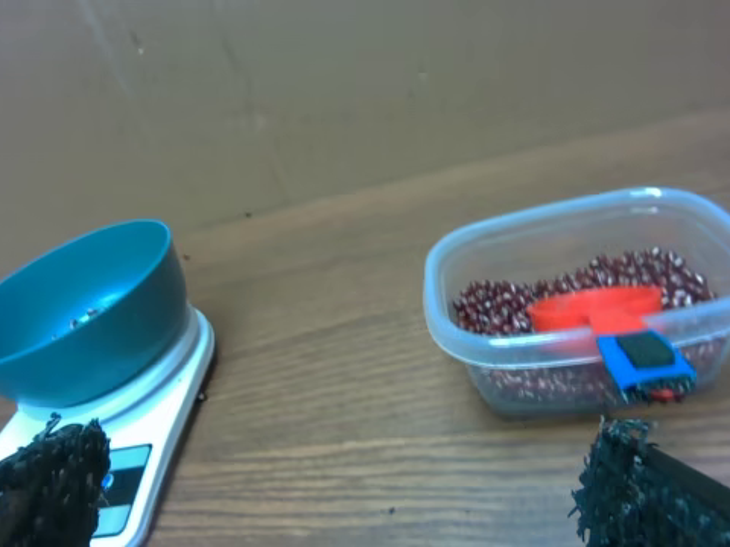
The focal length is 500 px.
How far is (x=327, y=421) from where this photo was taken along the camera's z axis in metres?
0.314

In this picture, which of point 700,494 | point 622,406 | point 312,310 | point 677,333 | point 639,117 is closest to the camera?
point 700,494

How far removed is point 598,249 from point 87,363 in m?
0.326

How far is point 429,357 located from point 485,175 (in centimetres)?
27.7

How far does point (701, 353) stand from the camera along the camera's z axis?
231 millimetres

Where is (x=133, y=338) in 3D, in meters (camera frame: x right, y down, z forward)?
(-0.152, 0.042, 0.318)

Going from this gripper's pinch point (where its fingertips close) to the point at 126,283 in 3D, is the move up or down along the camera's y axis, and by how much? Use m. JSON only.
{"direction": "up", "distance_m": 0.026}

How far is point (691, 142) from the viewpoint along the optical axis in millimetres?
476

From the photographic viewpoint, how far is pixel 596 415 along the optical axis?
10.40 inches

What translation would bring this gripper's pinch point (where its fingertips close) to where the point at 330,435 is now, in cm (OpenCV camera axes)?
(-1.9, 6.5, 20.9)

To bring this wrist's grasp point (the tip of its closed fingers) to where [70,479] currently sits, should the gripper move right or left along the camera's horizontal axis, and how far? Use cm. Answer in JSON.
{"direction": "left", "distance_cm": 4.7}

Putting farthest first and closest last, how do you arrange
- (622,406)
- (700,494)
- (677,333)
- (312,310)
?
(312,310) → (622,406) → (677,333) → (700,494)

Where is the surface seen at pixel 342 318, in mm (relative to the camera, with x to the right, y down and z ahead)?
(-18, 36, 400)

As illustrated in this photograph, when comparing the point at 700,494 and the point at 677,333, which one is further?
the point at 677,333

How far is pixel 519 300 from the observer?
0.312 m

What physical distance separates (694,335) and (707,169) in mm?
293

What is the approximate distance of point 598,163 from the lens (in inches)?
19.41

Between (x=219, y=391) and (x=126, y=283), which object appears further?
(x=126, y=283)

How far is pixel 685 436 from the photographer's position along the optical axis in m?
0.244

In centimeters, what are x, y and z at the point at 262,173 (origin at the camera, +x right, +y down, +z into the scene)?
(-12.6, -12.2, 60.3)

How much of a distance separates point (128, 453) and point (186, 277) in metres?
0.260

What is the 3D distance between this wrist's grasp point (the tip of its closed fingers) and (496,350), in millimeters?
146

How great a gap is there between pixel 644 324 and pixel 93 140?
2.033 feet

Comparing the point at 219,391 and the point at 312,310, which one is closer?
the point at 219,391

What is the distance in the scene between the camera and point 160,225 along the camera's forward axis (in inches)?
15.06

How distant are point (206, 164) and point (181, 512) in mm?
426

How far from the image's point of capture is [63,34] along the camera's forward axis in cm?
52.5
